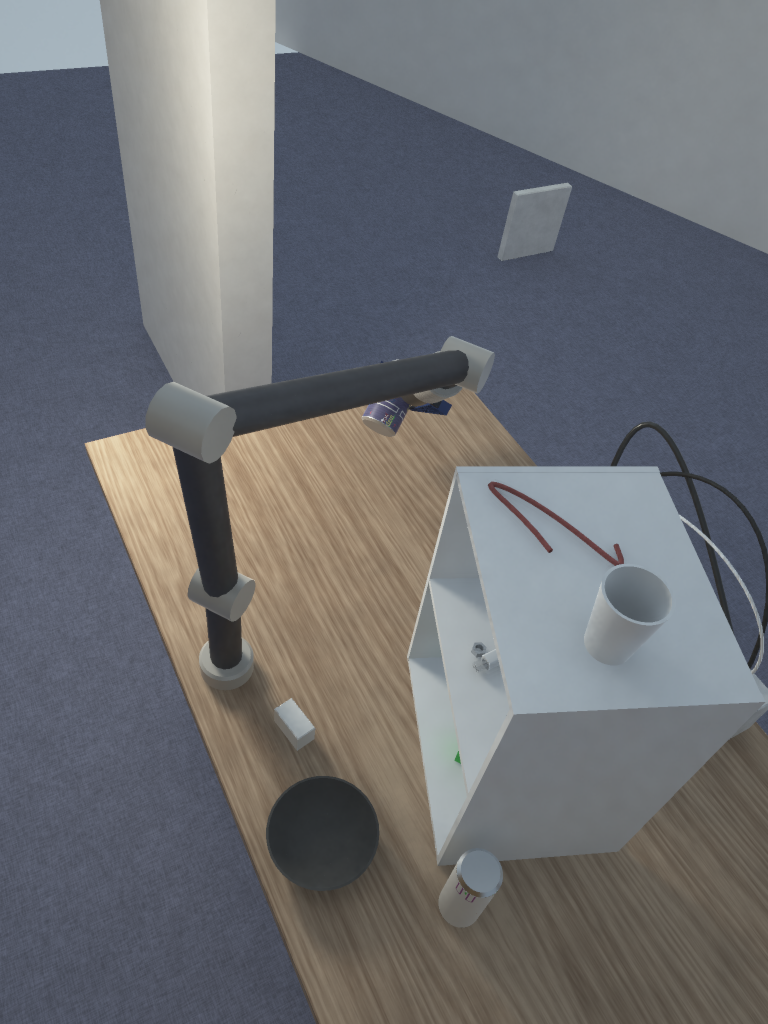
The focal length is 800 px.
Estimate the distance between the camera and the bowl @ [322, 833]. -> 1.032 meters
Give the 3D distance separating the point at [74, 403] and the plug @ [486, 661]. -> 2.103 meters
How far away does the block @ [294, 724] sit from the point where this was shot? -> 1.091 meters
How far into the scene is the can @ [470, 887], counting from the camera? -> 0.884 meters
Is the plug @ [486, 661] at less than 2 meters from the camera? True or false? -> True
The point at [451, 908] and the point at [439, 259]: which of them is farther from the lens? -> The point at [439, 259]
quick check: the point at [34, 439] or the point at [216, 801] closer to cam? -> The point at [216, 801]
Does the point at [497, 862] appear closer to the camera than the point at [100, 367] in this picture? True or false? -> True
